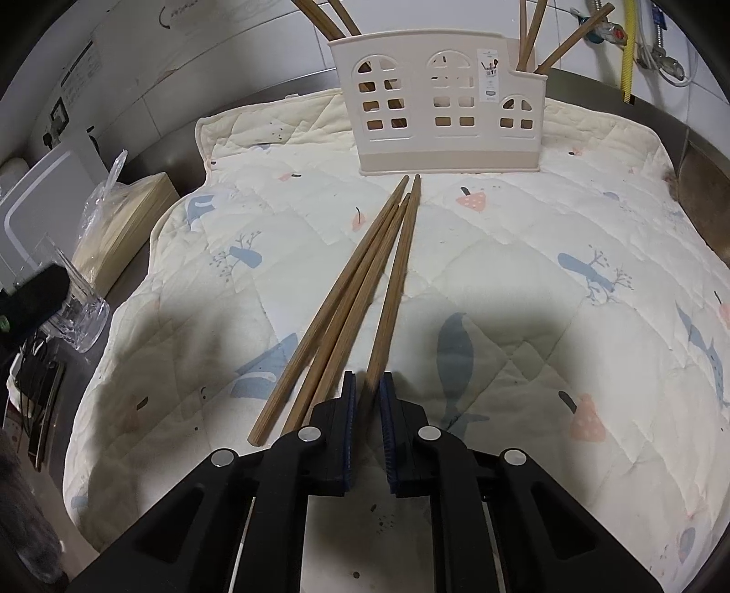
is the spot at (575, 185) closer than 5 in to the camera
nope

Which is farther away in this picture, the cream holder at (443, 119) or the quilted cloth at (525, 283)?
the cream holder

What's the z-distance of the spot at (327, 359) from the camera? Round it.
5 in

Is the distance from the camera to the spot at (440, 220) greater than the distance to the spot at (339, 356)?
yep

